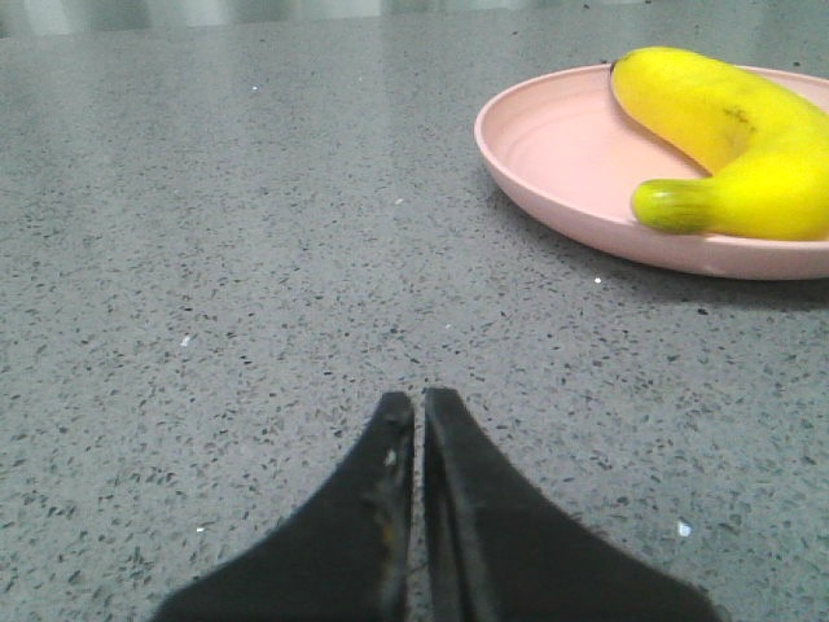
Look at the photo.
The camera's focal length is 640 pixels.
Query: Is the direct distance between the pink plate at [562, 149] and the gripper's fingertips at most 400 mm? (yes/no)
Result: yes
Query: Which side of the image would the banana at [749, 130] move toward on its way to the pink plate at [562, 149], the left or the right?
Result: left
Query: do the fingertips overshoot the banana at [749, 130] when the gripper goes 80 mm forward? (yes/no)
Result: no
